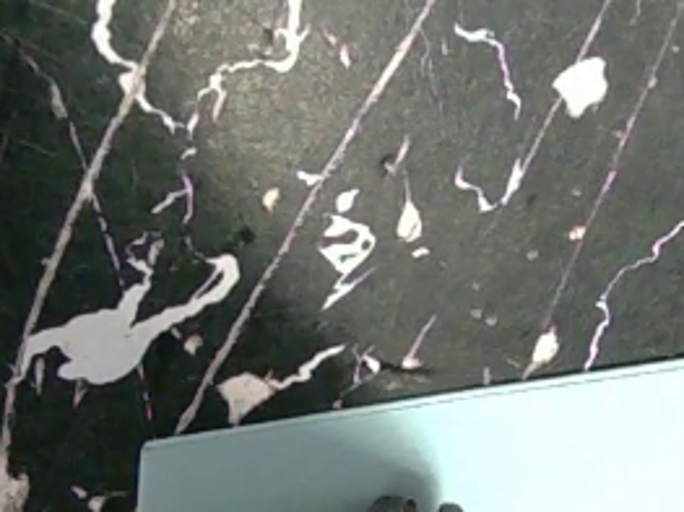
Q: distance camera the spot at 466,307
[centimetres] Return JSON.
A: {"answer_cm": 13.1}
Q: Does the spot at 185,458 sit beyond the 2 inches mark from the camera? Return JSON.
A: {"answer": true}
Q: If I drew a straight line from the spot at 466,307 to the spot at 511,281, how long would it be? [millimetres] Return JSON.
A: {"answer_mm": 6}
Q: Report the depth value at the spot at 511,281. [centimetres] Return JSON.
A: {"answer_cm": 13.2}
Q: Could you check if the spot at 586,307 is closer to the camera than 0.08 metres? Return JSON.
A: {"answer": false}
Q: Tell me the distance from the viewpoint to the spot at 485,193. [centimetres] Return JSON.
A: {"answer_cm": 12.3}
